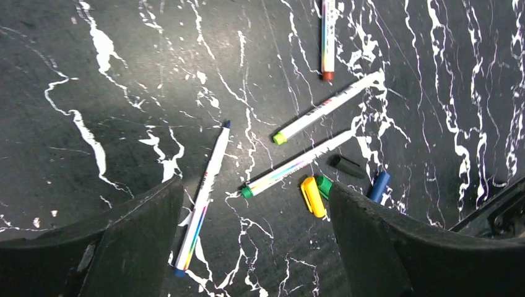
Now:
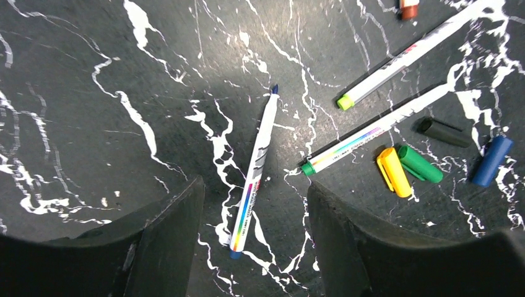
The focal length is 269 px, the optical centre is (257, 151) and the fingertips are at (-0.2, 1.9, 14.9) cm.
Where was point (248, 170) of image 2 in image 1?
[199, 193]
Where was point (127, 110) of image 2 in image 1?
[79, 129]
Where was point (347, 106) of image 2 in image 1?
[281, 141]
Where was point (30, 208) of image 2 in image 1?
out of view
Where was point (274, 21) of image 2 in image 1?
[228, 67]
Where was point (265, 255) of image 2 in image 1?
[203, 272]
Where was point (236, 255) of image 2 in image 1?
[180, 274]
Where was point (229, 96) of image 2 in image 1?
[183, 125]
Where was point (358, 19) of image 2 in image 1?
[292, 75]
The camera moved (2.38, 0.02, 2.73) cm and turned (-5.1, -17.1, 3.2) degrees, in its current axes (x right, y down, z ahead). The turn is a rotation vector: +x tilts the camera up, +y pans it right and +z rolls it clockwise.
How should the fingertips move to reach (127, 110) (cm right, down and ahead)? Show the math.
Match in image 1: (79, 129)
Lens distortion: small
Without the rotation = (79, 129) rotated by (5.1, 17.1, -3.2) degrees = (175, 116)
Shift in x = 175 - 127 = 48 px
Pixels from centre = 175 - 257 = -82 px
Depth = (focal length × move right - pixels from centre × move ahead) / shift = (269 × 2.38 - (-82) × 2.73) / 48 = (640.22 - (-223.86)) / 48 = 864.08 / 48 = 18.0 cm
Right of the camera = (x - centre x) × depth / focal length = (127 - 257) × 18.0 / 269 = -8.7 cm
Down from the camera = (y - centre y) × depth / focal length = (110 - 151) × 18.0 / 269 = -2.7 cm
Offset = (right, down, depth) - fingertips = (-8.7, -2.7, 18.0) - (-0.2, 1.9, 14.9) = (-8.5, -4.6, 3.1) cm
Would the fingertips close on that exact spot? no
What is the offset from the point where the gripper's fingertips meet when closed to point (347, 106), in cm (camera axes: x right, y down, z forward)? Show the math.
Match in image 1: (281, 141)
Lens distortion: small
Without the rotation = (281, 141) rotated by (5.1, 17.1, -3.2) degrees = (366, 111)
Shift in x = 366 - 347 = 19 px
Pixels from centre = 366 - 257 = 109 px
Depth = (focal length × move right - pixels from centre × move ahead) / shift = (269 × 2.38 - 109 × 2.73) / 19 = (640.22 - 297.57) / 19 = 342.65 / 19 = 18.0 cm
Right of the camera = (x - centre x) × depth / focal length = (347 - 257) × 18.0 / 269 = 6.0 cm
Down from the camera = (y - centre y) × depth / focal length = (106 - 151) × 18.0 / 269 = -3.0 cm
Offset = (right, down, depth) - fingertips = (6.0, -3.0, 18.0) - (-0.2, 1.9, 14.9) = (6.2, -4.9, 3.1) cm
Would the fingertips close on that exact spot? no
